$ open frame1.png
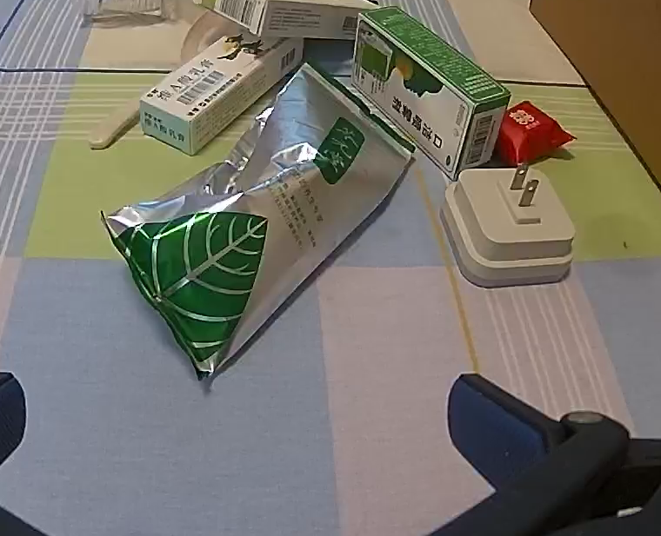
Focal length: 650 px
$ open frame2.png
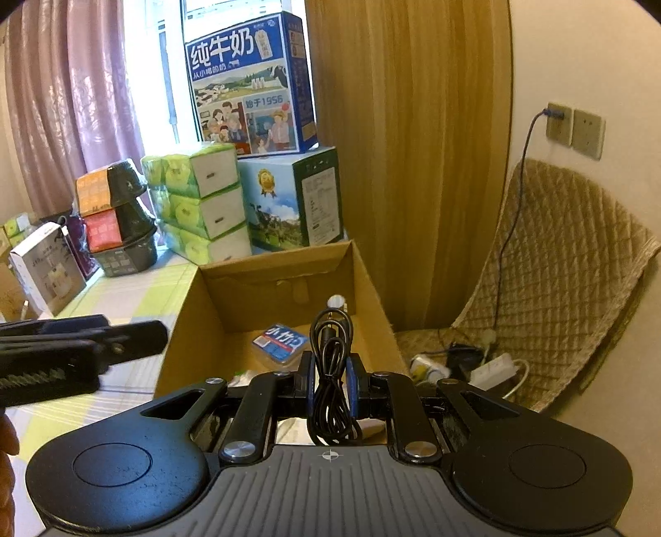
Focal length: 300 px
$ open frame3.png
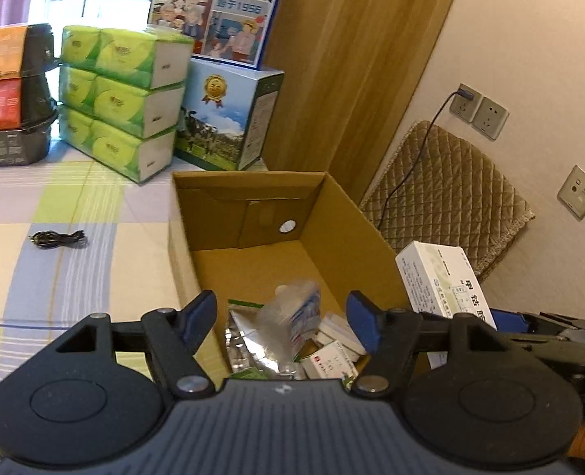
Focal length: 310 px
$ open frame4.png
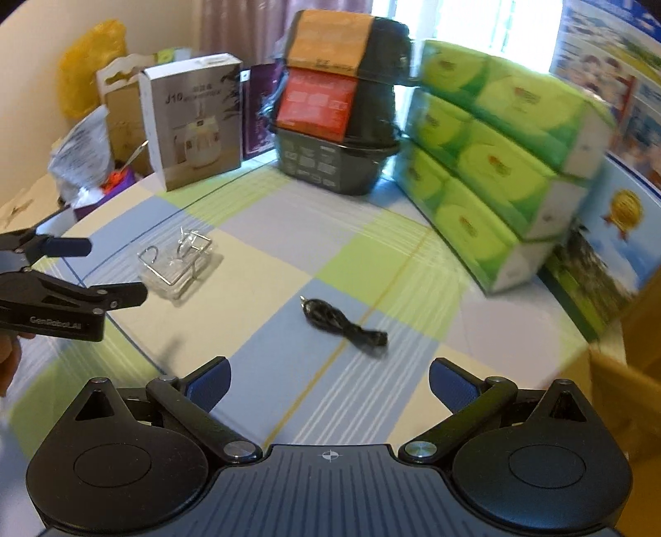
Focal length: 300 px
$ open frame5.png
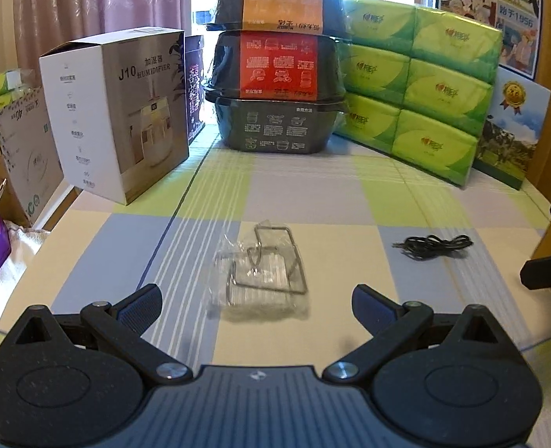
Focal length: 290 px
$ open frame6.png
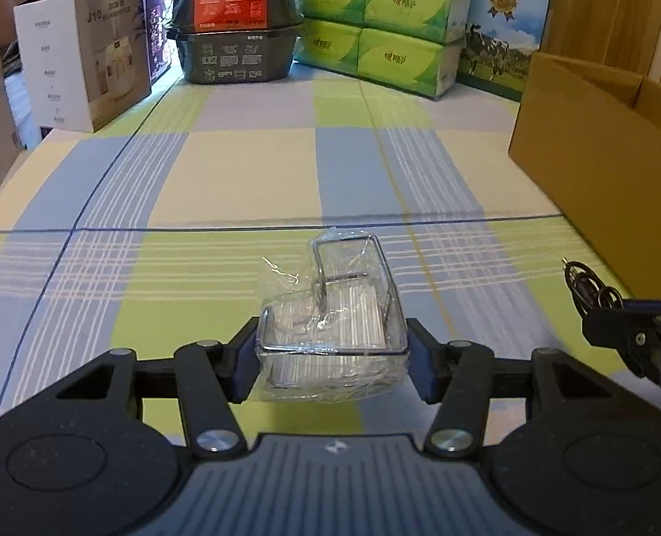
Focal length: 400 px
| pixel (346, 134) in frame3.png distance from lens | 32.4 inches |
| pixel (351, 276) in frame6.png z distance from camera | 6.1 inches |
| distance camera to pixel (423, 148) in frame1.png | 15.5 inches |
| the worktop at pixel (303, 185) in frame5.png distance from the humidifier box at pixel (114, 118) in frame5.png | 9.1 inches |
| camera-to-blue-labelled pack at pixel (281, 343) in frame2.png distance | 15.1 inches |
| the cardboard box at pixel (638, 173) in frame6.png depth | 9.3 inches |
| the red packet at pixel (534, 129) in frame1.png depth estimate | 15.2 inches |
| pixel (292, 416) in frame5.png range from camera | 1.9 inches |
